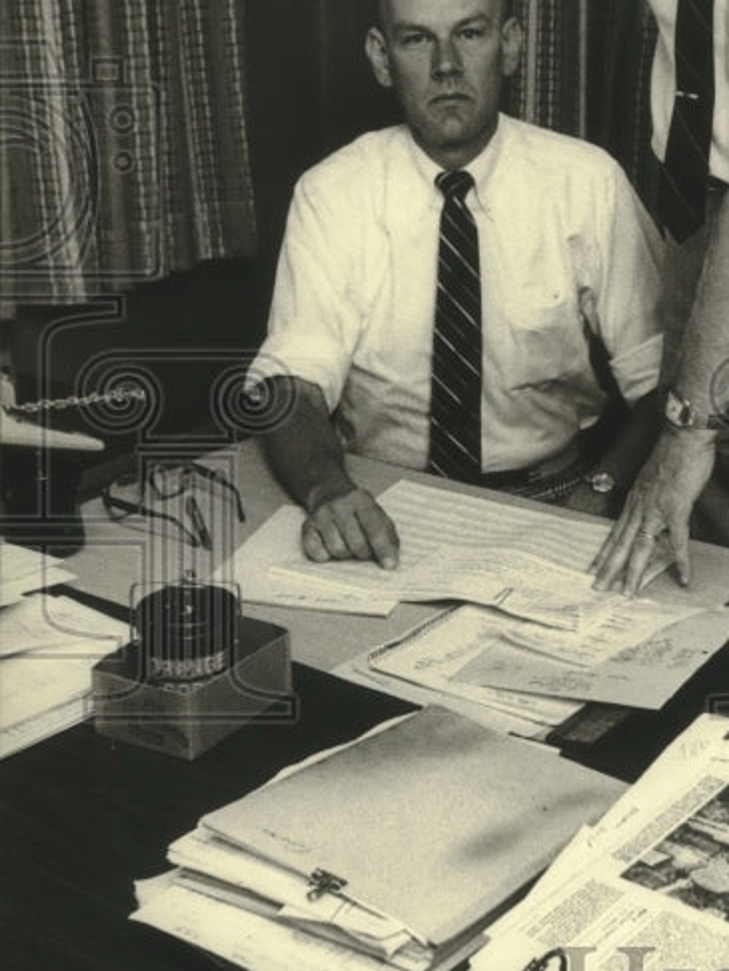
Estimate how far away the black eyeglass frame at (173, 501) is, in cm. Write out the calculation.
Endpoints: (116, 481), (242, 524)
True size ≈ 15.4 cm
Size in pixels = √((242 - 116)² + (524 - 481)²) = 133 px
Focal length ≈ 1630 px
Depth = focal length · true size / size in pixels = 1630 · 15.4 / 133 = 188.7 cm
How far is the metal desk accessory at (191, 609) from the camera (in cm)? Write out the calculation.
Endpoints: (193, 462), (193, 760)
True size ≈ 24.8 cm
Size in pixels = 760 - 462 = 298 px
Depth = focal length · true size / size in pixels = 1630 · 24.8 / 298 = 135.7 cm
